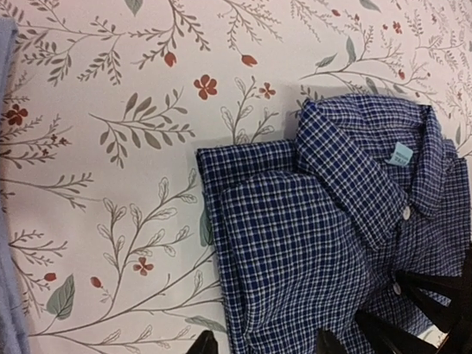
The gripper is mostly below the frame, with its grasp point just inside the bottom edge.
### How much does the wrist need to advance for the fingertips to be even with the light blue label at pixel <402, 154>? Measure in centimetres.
14.7 cm

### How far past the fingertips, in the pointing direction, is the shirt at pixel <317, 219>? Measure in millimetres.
101 mm

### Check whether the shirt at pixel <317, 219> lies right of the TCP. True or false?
true

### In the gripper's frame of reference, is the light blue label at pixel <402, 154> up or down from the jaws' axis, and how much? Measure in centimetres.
up: 2.2 cm

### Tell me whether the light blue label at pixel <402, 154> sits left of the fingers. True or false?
false

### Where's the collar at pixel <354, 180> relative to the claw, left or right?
right

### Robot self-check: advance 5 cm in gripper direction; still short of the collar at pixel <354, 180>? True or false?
true

